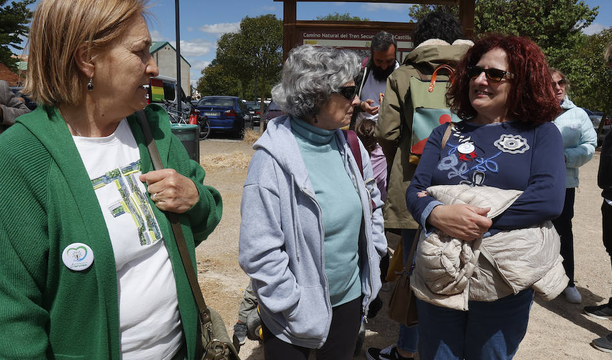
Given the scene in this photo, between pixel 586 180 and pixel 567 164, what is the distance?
831cm

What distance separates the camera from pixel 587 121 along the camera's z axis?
4.00 meters

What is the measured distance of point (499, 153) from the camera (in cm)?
195

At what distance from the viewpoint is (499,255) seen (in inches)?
72.7

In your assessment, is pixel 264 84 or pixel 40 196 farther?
pixel 264 84

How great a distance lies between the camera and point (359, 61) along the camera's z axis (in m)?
2.12

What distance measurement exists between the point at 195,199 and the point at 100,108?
382mm

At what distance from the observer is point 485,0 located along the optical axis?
15.8 metres

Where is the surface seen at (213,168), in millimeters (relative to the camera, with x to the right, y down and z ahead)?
(-2144, -270, 11146)

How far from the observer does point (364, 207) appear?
214 centimetres

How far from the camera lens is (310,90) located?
78.1 inches

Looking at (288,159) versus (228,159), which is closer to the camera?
(288,159)

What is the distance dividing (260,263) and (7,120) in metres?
3.30

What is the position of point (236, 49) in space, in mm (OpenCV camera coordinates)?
(-4623, -8723, 31954)

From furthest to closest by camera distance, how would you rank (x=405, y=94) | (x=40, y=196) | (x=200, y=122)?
(x=200, y=122), (x=405, y=94), (x=40, y=196)

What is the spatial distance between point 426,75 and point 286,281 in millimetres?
1593

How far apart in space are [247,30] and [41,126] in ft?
104

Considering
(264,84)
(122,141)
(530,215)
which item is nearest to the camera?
(122,141)

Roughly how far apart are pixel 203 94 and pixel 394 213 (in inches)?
2169

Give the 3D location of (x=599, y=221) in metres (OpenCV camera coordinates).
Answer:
(4.52, 0.64, 7.02)

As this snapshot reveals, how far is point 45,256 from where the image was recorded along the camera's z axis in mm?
1249

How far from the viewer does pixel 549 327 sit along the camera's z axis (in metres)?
3.76

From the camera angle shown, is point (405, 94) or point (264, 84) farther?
point (264, 84)
